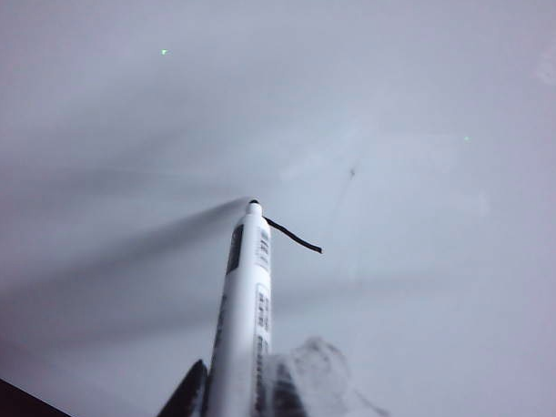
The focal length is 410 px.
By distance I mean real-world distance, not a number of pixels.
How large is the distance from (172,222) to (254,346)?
0.441 ft

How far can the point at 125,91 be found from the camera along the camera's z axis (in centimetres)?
19.2

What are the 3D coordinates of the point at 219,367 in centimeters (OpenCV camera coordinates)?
(-1.3, 3.6, 9.5)

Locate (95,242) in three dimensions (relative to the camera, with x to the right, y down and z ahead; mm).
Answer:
(-111, 21, 253)

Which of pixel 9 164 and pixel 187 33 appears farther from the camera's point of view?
pixel 9 164

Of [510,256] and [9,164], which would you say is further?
[9,164]

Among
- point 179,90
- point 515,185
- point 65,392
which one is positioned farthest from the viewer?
point 65,392

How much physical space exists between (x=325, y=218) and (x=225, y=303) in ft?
0.275

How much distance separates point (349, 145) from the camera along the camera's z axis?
0.552 ft

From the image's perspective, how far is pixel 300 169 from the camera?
0.594 feet

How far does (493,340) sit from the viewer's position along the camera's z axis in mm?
191

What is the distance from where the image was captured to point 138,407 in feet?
1.127

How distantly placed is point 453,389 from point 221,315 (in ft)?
0.523

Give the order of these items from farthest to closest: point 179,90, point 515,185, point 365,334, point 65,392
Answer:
point 65,392 > point 365,334 > point 179,90 > point 515,185

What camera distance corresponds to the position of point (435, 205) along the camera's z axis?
16.8 centimetres

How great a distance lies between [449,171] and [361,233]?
1.84 inches

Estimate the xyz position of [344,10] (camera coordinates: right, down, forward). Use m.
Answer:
(0.023, -0.069, 0.145)

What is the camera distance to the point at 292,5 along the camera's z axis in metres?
0.150

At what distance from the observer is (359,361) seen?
0.228 metres

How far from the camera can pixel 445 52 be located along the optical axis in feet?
0.466

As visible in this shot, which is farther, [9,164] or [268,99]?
[9,164]

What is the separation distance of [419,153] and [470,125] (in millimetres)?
20

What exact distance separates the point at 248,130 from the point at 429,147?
75mm
